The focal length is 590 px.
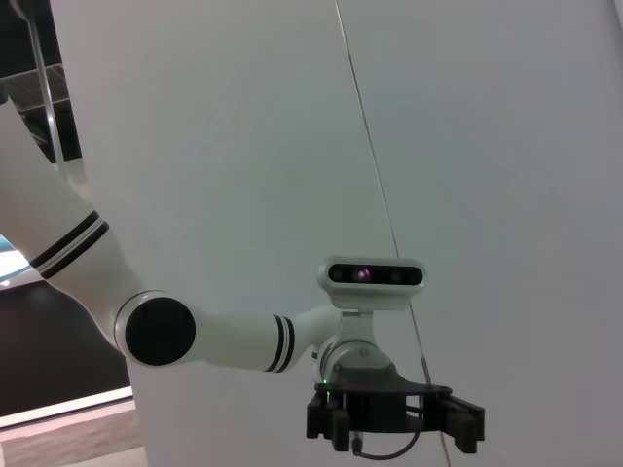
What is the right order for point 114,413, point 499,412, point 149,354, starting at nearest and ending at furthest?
point 149,354 < point 499,412 < point 114,413

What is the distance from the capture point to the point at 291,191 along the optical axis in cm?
82.6

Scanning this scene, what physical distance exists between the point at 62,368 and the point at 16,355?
1.073 feet

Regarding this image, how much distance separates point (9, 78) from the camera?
282.0 cm

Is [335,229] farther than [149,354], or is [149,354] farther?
[335,229]

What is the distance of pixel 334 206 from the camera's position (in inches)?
32.35

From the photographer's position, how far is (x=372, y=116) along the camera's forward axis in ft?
2.737

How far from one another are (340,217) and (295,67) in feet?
0.742

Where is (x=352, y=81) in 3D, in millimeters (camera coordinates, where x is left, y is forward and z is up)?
(-49, 840, 219)

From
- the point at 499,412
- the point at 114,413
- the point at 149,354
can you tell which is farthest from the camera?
the point at 114,413

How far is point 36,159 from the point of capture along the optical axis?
0.451 metres

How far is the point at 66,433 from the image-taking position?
3.151m

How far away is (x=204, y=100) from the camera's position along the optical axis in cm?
84.6

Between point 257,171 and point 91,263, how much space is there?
1.294ft

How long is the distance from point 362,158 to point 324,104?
0.095 m

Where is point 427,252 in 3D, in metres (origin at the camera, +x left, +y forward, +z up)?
(-0.151, 0.811, -0.024)

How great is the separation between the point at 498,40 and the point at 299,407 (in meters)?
0.575

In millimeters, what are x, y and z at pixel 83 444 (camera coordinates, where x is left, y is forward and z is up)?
(1213, 3074, -1082)

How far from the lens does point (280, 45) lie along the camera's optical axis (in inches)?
33.49

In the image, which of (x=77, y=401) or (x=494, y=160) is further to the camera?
(x=77, y=401)

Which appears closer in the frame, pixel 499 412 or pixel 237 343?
pixel 237 343

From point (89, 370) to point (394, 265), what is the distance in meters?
3.776

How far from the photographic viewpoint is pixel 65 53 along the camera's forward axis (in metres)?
0.870
